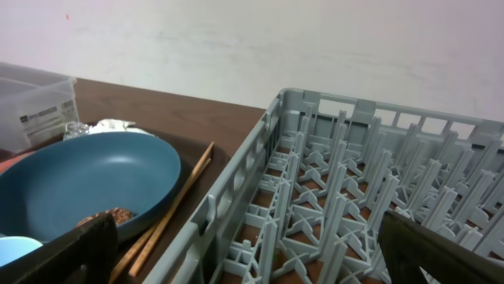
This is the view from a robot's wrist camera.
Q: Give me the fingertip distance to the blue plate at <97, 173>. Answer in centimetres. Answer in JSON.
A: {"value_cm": 35.0}
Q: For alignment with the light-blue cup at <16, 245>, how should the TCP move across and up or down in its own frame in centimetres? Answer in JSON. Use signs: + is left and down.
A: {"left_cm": 16.5, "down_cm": 7.1}
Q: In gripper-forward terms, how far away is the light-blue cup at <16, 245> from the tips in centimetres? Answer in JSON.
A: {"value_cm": 6.0}
